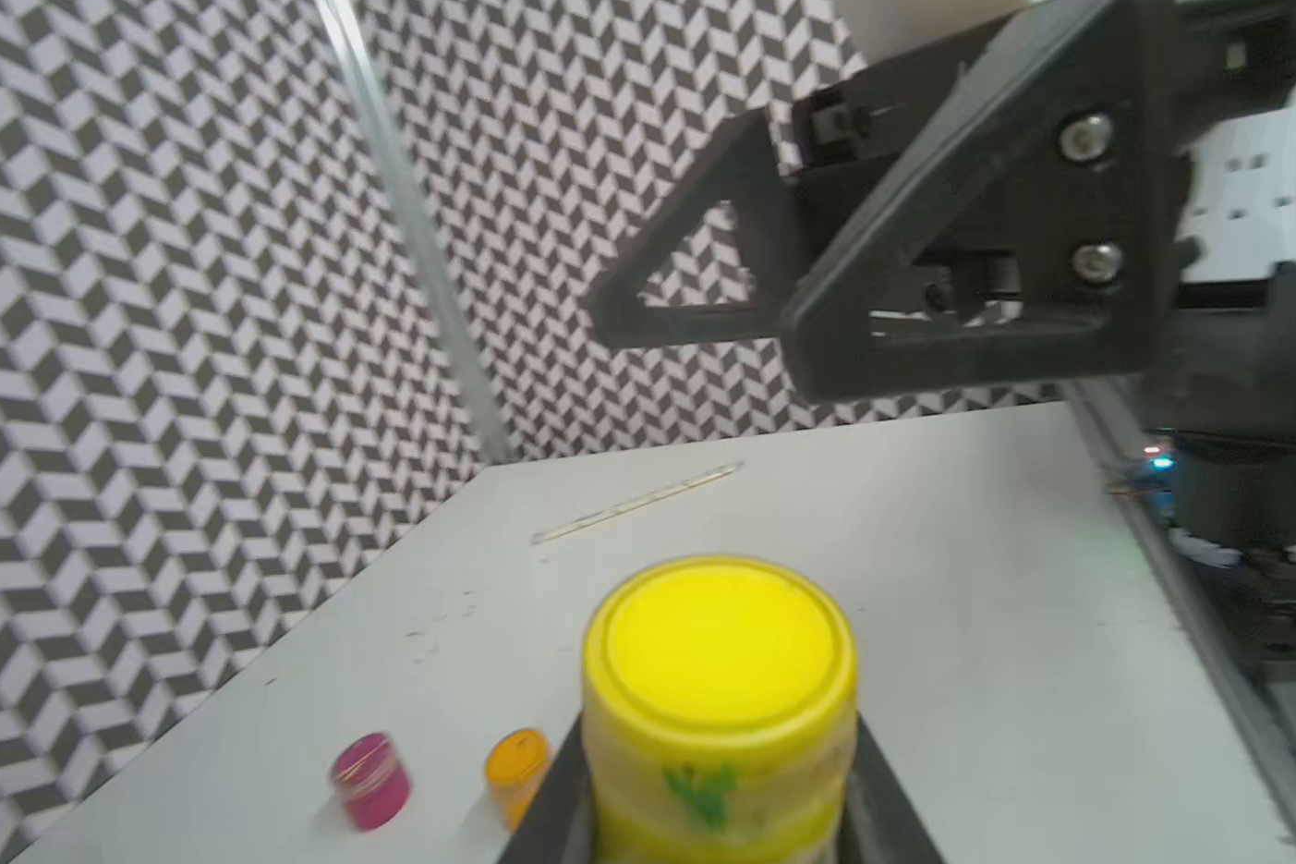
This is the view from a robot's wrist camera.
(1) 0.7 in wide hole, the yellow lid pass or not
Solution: No
